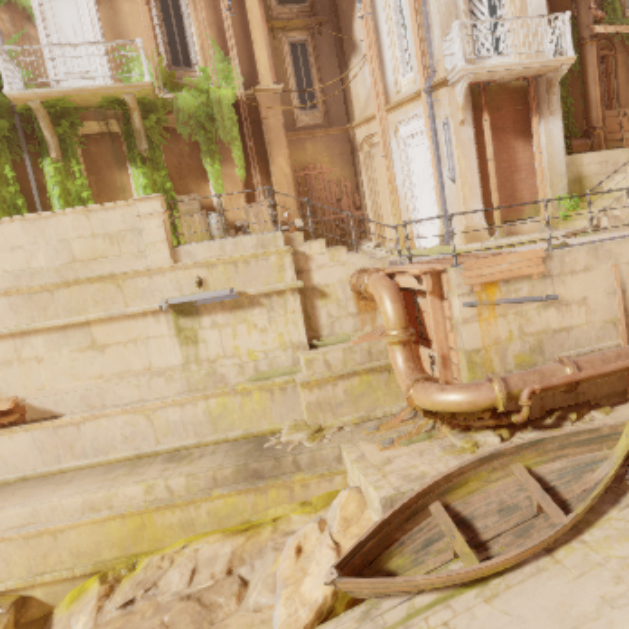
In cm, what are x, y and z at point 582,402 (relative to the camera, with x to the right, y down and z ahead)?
(548, 178, 1109)

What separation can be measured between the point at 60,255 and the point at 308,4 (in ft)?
43.2

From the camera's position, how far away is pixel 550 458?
943cm

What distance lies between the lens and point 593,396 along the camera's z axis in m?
11.1

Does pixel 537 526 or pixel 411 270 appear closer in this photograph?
pixel 537 526

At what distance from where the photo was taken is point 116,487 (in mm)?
12087

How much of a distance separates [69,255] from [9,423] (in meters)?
3.95

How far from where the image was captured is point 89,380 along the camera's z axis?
13793 millimetres

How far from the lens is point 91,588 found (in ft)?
38.2

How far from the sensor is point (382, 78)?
62.1 ft

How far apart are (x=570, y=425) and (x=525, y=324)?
2.14 metres

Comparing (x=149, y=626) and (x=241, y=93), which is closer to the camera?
(x=149, y=626)

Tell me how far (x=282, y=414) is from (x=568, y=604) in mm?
7782

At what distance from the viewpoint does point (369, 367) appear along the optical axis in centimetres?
1310

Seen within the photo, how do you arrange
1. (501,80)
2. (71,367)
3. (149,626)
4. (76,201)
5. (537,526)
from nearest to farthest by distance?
1. (537,526)
2. (149,626)
3. (71,367)
4. (501,80)
5. (76,201)

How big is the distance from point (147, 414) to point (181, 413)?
0.75 metres

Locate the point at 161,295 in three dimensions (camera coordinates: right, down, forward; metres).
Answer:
(-3.32, -0.41, 13.57)

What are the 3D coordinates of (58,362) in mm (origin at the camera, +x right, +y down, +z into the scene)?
(-5576, 1091, 13749)

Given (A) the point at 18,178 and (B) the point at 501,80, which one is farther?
(A) the point at 18,178

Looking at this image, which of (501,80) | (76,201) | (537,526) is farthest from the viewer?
(76,201)

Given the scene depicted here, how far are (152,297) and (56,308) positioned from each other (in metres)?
2.04

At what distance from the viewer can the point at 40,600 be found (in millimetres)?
12145

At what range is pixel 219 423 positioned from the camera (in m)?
13.7
